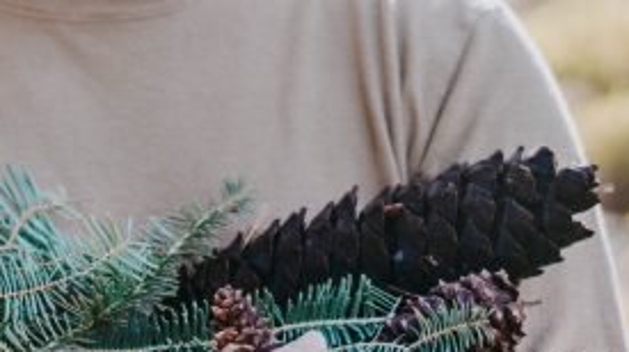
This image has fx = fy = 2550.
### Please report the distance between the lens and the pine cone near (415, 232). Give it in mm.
Somewhere near 1167 mm.

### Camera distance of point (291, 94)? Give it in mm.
1317 mm, roughly.

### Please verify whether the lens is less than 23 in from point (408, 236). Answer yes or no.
no

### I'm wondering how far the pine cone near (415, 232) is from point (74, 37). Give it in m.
Close to 0.260 m.

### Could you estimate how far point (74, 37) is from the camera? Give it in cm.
It's roughly 133.7 cm from the lens.

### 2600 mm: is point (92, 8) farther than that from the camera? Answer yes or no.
no

